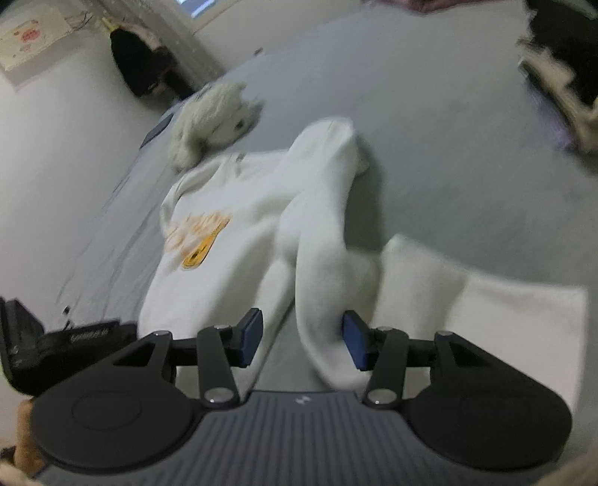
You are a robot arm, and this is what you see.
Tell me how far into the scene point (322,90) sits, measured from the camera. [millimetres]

approx. 438 millimetres

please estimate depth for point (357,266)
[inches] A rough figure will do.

approx. 6 inches

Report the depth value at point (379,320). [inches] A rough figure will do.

approx. 6 inches

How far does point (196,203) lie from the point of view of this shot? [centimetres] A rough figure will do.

approx. 34 centimetres

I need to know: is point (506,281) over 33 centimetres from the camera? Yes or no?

no

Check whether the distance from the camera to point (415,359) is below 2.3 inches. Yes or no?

no

